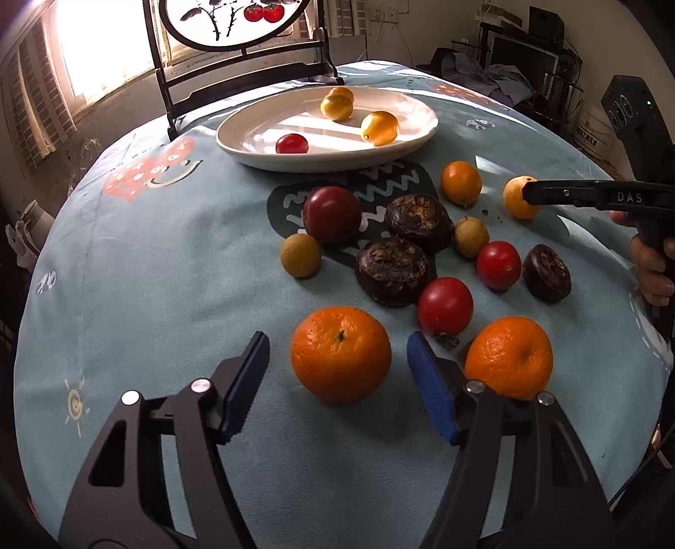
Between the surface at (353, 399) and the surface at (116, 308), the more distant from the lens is the surface at (116, 308).
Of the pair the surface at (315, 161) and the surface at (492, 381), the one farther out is the surface at (315, 161).
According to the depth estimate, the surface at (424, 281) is 134 millimetres from the camera.
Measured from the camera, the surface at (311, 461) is 94 millimetres away.
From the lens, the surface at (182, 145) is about 306 millimetres away.
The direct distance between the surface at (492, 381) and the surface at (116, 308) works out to 243 millimetres.
